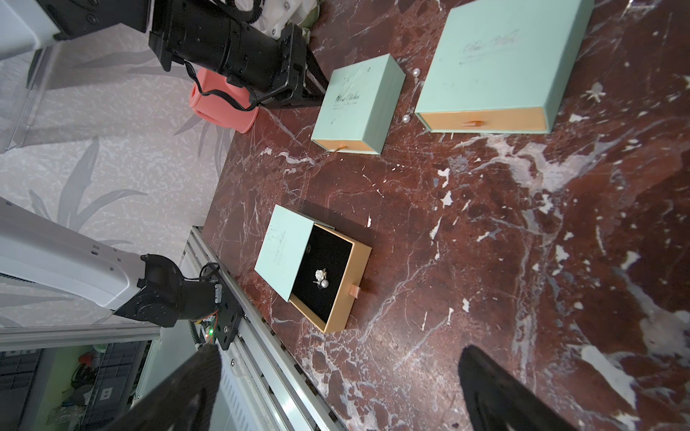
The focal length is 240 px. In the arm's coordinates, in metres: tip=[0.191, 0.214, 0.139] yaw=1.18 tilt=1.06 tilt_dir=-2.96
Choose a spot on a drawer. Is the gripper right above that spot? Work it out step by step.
Drawer: pixel (341, 309)
Spot straight below the gripper: (457, 336)
Error right in the image ≈ -0.101 m
Error up in the image ≈ 0.018 m
Image right, in the arm's axes = (cos(yaw), sin(yaw)) = (cos(1.18), sin(1.18)) = (0.381, 0.925)
Image up, in the arm's axes = (-sin(yaw), cos(yaw)) = (-0.925, 0.381)
Move = error right × image right + error up × image up = -0.101 × (0.381, 0.925) + 0.018 × (-0.925, 0.381) = (-0.055, -0.087) m
Goal = tip + move = (0.191, 0.214) + (-0.055, -0.087) = (0.136, 0.127) m
Length of the move = √((-0.055)² + (-0.087)²) = 0.103 m
Lined up (within 0.02 m)? 0.103 ≥ 0.02, so no
